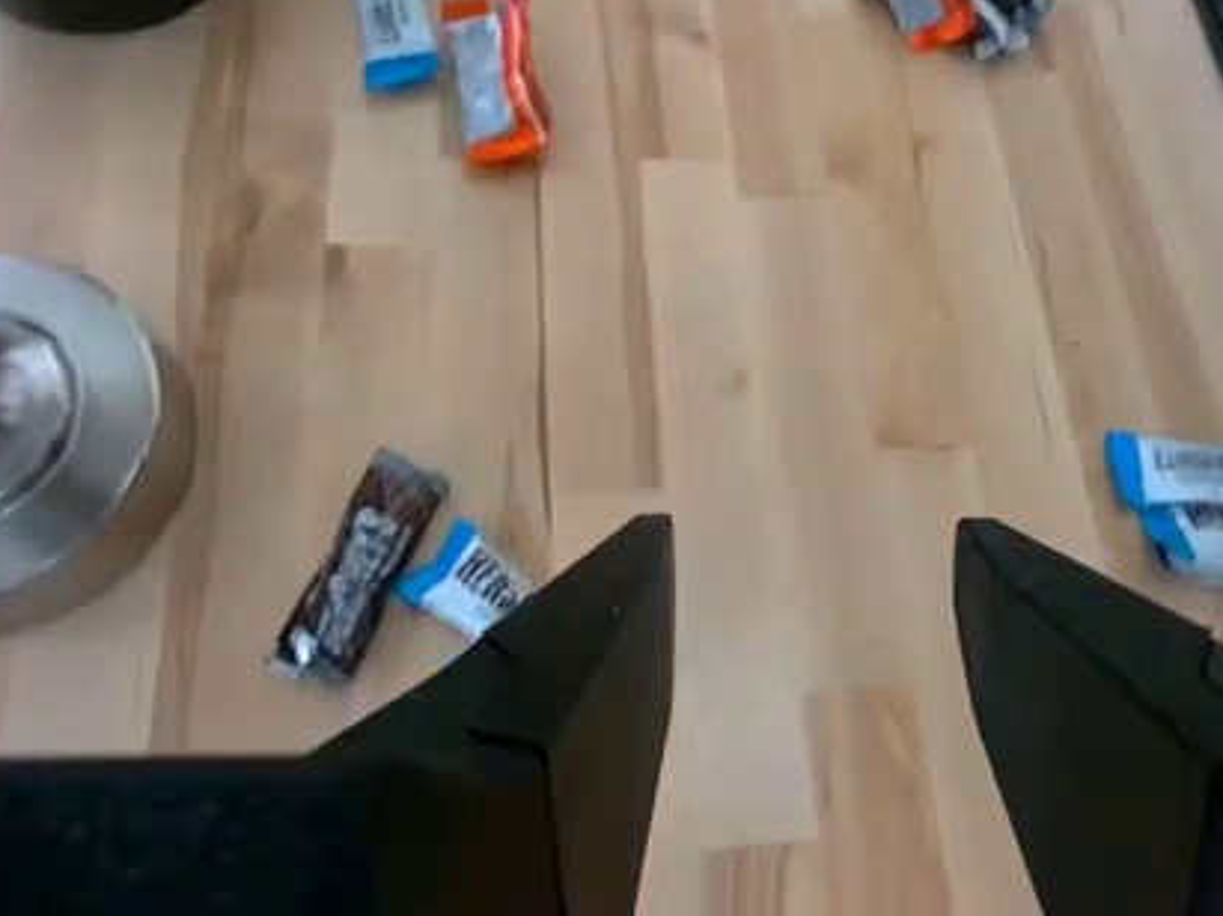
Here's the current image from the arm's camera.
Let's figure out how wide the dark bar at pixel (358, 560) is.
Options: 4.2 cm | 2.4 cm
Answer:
2.4 cm
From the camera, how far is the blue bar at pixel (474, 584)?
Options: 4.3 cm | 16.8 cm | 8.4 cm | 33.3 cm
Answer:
33.3 cm
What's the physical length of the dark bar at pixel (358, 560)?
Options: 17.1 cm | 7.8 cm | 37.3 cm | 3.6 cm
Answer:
7.8 cm
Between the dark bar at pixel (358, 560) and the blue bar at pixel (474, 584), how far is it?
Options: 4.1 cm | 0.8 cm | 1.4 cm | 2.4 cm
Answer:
4.1 cm
